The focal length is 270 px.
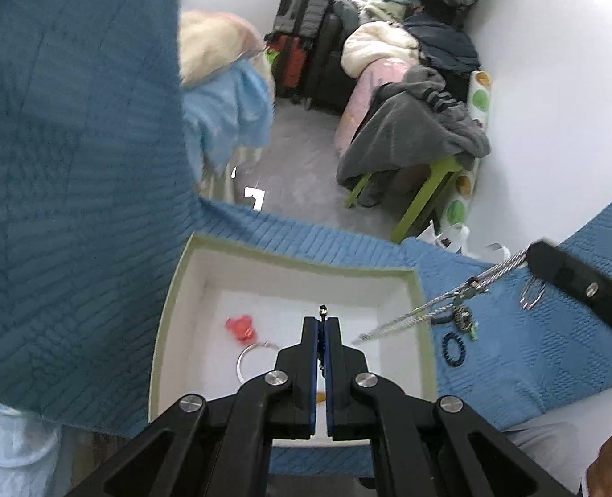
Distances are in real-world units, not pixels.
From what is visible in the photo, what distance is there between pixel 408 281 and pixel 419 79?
2.496ft

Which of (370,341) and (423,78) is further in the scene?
(423,78)

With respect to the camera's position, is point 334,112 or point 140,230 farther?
point 334,112

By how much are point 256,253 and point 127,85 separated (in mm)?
205

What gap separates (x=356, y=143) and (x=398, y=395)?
0.979 m

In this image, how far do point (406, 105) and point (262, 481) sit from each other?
0.912 m

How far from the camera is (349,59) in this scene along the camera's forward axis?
104.8cm

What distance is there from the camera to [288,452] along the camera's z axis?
241 mm

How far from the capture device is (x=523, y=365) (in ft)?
1.271

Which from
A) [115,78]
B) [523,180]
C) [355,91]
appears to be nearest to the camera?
[115,78]

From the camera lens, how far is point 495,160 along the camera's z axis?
791 mm

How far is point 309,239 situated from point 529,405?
0.546m

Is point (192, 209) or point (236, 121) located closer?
point (192, 209)

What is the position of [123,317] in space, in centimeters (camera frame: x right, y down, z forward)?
(-17.9, 6.5, 21.9)

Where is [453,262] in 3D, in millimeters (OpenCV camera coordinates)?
(286, 26, 481)

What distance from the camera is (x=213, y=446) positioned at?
2.40 inches

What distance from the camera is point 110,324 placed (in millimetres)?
197

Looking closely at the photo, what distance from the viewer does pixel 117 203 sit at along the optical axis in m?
0.203

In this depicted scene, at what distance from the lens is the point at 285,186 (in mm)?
1095

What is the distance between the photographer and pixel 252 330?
1.002 feet

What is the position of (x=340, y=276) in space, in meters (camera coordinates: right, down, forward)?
(0.037, 0.030, 0.288)

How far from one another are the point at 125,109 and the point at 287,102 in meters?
1.584

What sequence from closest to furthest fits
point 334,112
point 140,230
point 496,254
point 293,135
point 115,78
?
point 115,78, point 140,230, point 496,254, point 293,135, point 334,112
